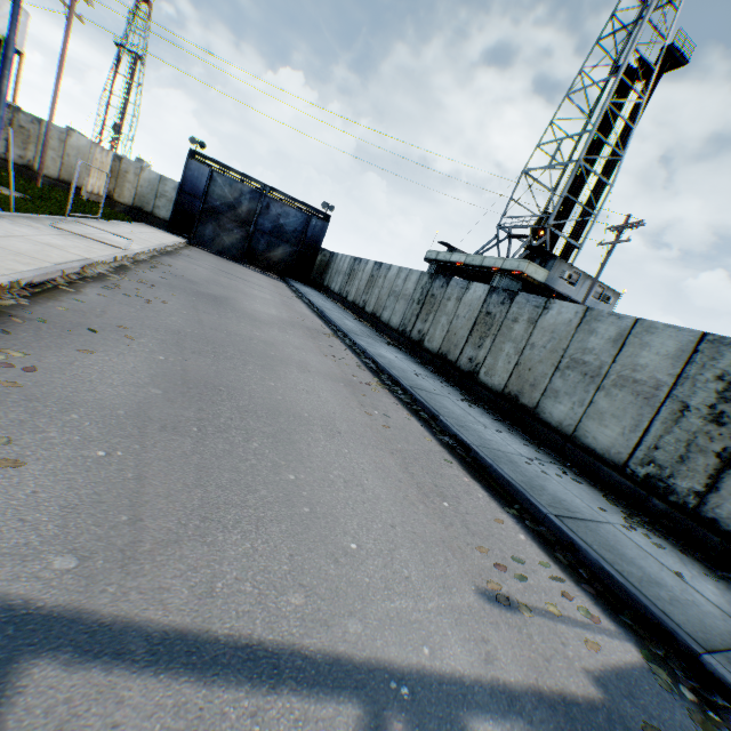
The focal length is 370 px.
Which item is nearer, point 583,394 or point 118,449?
point 118,449

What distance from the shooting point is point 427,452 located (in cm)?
605

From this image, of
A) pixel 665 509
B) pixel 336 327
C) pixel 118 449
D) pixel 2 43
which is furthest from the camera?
pixel 2 43

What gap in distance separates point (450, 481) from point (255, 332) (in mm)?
6116

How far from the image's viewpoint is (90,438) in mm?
3238

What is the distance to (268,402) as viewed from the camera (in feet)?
17.9

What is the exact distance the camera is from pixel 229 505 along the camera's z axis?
10.2 ft

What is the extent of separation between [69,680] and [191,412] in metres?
2.87

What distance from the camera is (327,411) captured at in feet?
19.8

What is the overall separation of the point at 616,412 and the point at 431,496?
5.18 m

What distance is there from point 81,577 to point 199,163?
30.9 metres

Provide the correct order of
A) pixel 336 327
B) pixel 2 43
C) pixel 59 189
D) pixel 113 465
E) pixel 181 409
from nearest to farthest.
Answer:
pixel 113 465
pixel 181 409
pixel 336 327
pixel 59 189
pixel 2 43

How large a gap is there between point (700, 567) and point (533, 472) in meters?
2.50

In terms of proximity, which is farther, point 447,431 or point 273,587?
point 447,431

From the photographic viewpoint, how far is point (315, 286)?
32031 mm

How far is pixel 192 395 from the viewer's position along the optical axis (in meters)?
4.73

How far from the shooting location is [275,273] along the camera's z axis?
3077 centimetres

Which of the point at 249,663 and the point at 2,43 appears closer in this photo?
the point at 249,663

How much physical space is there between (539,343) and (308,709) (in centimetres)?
944

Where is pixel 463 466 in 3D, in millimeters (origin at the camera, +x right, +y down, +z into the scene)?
(1627, 1684, 6090)

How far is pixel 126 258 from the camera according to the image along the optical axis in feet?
37.8

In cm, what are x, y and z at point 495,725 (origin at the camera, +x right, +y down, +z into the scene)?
(79, 220, 223)

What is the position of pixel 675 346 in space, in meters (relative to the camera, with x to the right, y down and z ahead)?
(5.83, -0.35, 6.88)
